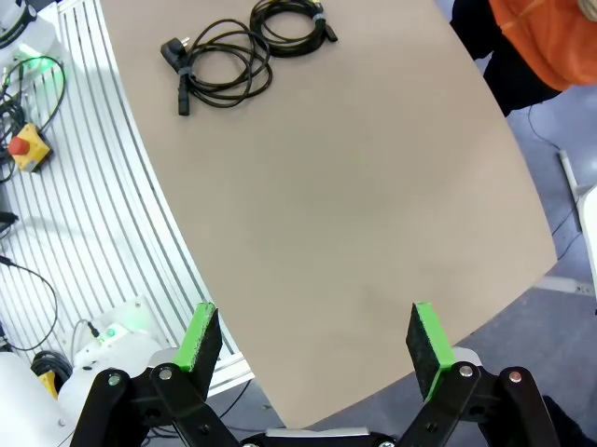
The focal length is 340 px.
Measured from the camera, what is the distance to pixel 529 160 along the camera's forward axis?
149.6 cm

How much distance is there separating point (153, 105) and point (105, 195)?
0.238 meters

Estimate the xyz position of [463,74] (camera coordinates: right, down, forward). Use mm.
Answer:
(298, -285, 527)

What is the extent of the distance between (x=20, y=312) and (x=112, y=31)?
631 millimetres

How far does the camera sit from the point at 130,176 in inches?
23.81

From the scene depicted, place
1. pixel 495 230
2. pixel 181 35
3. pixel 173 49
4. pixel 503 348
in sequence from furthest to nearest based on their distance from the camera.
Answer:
1. pixel 503 348
2. pixel 495 230
3. pixel 181 35
4. pixel 173 49

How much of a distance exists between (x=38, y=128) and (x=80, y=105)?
116 mm

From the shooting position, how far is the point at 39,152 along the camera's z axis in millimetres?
545

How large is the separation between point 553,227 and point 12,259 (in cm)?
224.4

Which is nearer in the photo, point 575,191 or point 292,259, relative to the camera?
point 292,259

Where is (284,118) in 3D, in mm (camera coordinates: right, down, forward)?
(-23, -166, 491)

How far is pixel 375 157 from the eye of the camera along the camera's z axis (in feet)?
1.649

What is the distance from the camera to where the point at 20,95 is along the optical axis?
554mm

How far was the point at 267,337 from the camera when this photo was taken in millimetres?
476

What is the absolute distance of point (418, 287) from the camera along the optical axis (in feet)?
1.646

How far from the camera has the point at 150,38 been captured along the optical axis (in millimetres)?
475

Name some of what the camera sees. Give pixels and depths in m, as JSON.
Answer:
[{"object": "yellow e-stop", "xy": [27, 150], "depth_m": 0.521}]

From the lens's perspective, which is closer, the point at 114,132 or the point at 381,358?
the point at 381,358
